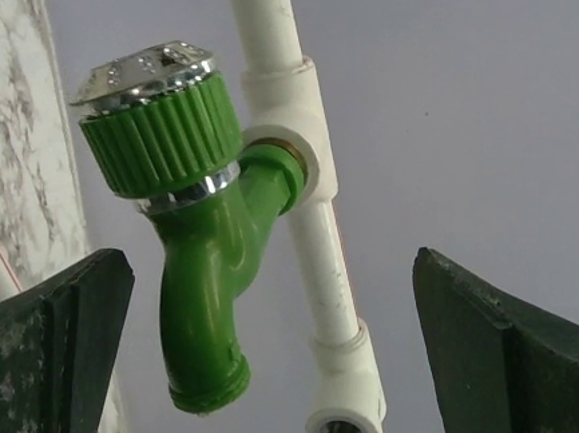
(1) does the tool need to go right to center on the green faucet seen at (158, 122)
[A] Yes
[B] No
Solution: B
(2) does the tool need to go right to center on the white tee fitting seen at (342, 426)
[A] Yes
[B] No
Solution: A
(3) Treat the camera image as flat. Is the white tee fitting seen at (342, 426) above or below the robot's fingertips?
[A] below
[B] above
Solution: A
